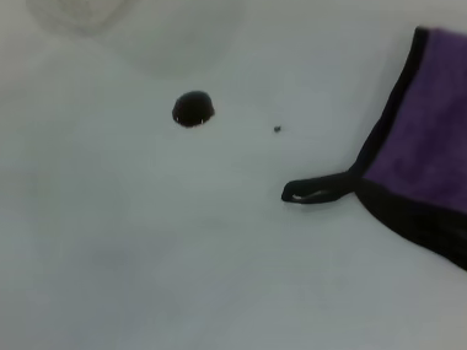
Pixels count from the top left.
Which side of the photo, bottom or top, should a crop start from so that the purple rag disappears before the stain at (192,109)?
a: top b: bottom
b
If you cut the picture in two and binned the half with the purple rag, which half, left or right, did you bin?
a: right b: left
a
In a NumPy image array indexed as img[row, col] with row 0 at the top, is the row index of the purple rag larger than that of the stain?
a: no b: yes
b
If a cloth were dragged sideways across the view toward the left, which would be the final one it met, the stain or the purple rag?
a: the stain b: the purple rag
a
